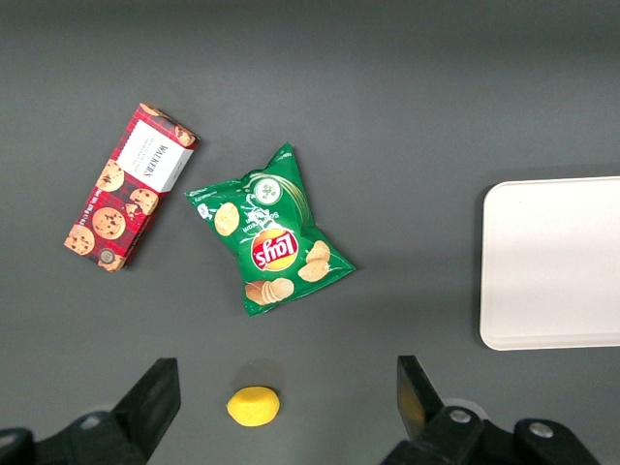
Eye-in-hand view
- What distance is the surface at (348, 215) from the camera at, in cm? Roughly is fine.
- Roughly 54 cm.
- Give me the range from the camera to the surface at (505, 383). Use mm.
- Roughly 592 mm from the viewpoint.
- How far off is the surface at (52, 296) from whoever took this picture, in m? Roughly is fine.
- Estimated at 0.56 m.
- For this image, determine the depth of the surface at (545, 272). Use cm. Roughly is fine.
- Maybe 56 cm.
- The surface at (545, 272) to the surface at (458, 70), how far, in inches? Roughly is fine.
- About 13 in, straight-line.
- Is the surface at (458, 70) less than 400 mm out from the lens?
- no
